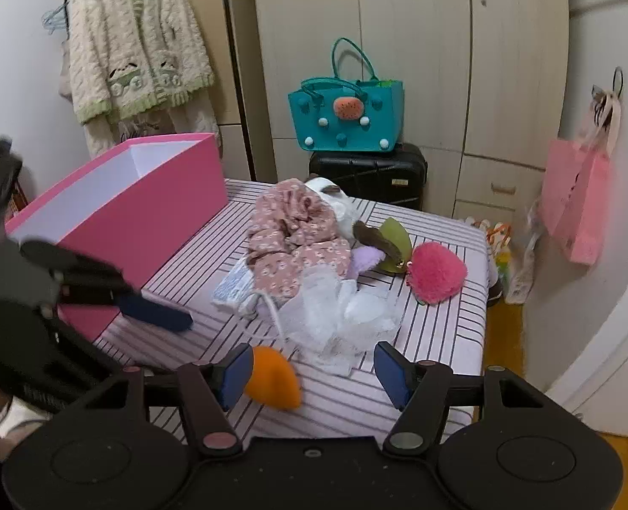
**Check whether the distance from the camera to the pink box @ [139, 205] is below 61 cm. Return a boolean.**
true

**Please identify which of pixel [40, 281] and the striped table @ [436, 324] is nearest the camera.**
pixel [40, 281]

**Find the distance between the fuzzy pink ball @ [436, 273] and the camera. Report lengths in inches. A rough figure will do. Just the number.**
10

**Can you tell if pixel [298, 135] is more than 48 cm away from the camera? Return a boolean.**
true

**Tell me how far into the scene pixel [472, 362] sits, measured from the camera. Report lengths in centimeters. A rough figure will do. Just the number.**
22

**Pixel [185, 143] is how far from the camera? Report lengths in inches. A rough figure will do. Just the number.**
16

